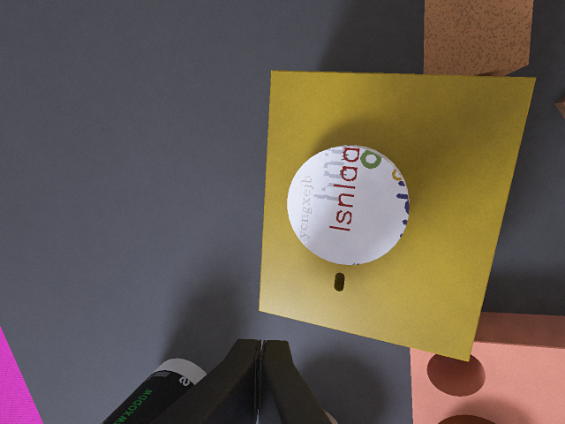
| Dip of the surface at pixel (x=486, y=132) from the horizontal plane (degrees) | 0 |
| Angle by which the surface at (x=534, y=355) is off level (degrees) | 0 |
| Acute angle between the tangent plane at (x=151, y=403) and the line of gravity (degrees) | 0 |
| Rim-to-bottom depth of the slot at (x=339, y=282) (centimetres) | 0.8 |
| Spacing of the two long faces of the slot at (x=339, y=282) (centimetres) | 0.4 |
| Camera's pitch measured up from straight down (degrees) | 23 |
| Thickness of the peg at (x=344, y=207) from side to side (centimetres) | 4.6 |
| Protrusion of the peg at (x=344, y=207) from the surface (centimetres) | 1.0 |
